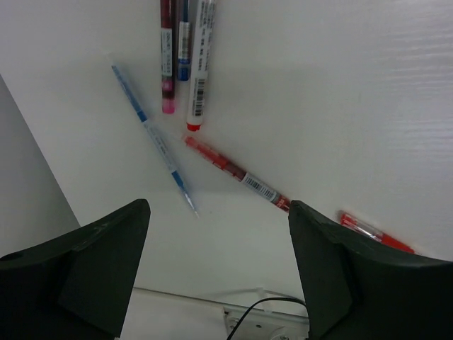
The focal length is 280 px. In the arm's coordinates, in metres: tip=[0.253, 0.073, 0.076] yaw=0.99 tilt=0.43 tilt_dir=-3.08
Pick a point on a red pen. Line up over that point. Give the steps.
Red pen: at (348, 221)
Spot straight below the gripper: (246, 146)
Offset right in the image ≈ 0.084 m
Offset up in the image ≈ -0.055 m
Image right, in the arm's axes = (cos(yaw), sin(yaw)) = (cos(0.99), sin(0.99)) = (0.549, 0.836)
Image up, in the arm's axes = (-sin(yaw), cos(yaw)) = (-0.836, 0.549)
Move = offset right × image right + offset up × image up = 0.084 × (0.549, 0.836) + (-0.055) × (-0.836, 0.549) = (0.092, 0.040) m
Target = tip + move = (0.253, 0.073) + (0.092, 0.040) = (0.345, 0.113) m
Distance to move = √(0.092² + 0.040²) = 0.100 m
Already lined up (within 0.02 m)? 0.100 ≥ 0.02, so no
